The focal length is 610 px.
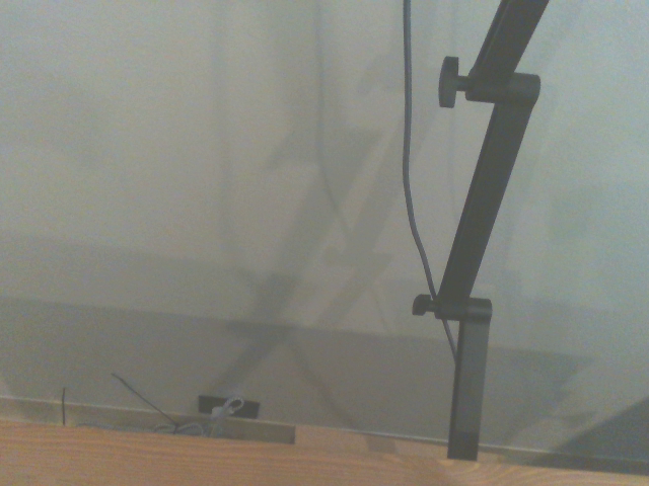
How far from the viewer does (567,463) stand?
1161 millimetres

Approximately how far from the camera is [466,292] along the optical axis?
60.3cm

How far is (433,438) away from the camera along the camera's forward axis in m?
1.15

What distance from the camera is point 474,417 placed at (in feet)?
1.97

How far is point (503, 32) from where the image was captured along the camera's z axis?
43.5 centimetres

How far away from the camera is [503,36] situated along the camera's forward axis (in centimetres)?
43.8
